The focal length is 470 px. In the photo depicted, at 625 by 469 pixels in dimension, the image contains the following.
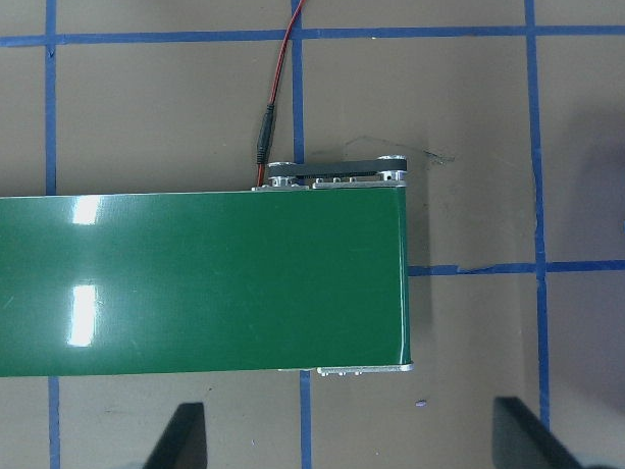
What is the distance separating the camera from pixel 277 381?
46.5cm

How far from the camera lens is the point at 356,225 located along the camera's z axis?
40.0cm

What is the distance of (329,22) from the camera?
1.543 ft

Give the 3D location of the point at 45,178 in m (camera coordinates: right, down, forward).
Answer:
(-0.262, -0.054, 0.461)

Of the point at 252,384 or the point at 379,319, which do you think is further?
the point at 252,384

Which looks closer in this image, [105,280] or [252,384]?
[105,280]

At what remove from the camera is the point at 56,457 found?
1.502 ft

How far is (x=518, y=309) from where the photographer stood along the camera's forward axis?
0.472 metres

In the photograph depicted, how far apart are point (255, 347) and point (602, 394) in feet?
1.164

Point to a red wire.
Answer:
(275, 83)

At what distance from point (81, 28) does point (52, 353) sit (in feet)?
1.025

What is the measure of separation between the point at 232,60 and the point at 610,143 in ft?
1.280

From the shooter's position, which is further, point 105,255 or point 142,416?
point 142,416

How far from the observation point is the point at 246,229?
15.72 inches

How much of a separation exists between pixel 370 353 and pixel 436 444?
14.8cm

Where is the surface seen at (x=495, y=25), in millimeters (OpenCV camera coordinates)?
(185, -211, 475)

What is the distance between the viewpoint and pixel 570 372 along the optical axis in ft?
1.549

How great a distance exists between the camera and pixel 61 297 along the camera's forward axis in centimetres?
39.5
